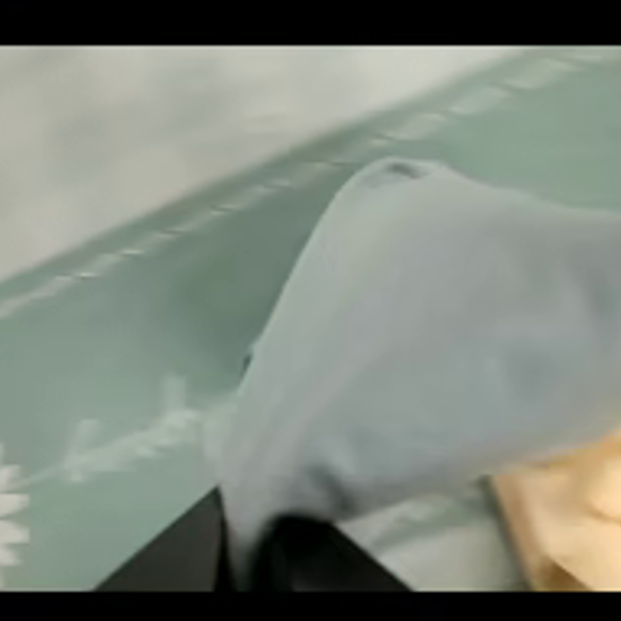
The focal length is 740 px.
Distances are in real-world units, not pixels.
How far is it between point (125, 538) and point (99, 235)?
20.3 centimetres

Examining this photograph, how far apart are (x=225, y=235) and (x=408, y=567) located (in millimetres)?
240

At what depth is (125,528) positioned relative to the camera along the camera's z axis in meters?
0.481

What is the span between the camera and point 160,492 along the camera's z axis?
0.480 m

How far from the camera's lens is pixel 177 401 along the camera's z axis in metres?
0.480

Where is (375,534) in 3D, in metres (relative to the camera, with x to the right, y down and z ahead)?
(0.041, 0.142, 0.470)

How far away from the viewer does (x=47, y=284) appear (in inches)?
19.36

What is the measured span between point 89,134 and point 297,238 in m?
0.157

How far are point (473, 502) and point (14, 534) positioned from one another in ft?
1.000

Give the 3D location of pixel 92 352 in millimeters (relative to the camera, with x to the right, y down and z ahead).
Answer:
(-145, 28, 486)

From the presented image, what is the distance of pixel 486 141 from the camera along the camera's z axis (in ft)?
1.539

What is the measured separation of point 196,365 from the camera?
48.0 centimetres

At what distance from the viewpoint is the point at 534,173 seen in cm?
46.6

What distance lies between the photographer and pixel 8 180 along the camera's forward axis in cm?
49.7

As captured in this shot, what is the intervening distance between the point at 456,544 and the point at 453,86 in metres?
0.281

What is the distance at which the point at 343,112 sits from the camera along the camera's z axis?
18.76 inches

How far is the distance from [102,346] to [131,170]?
11.7 cm

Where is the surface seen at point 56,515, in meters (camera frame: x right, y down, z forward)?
(-0.171, 0.139, 0.485)
